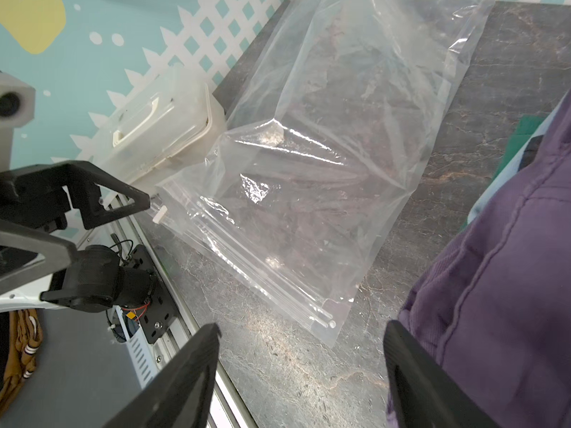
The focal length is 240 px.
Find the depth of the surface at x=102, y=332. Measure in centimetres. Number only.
51.4

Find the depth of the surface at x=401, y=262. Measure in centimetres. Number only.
30.8

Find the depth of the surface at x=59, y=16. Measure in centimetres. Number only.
45.5

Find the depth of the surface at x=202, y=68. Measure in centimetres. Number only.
64.9

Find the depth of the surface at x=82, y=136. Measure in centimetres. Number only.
56.5

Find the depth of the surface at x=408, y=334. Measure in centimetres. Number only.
8.2

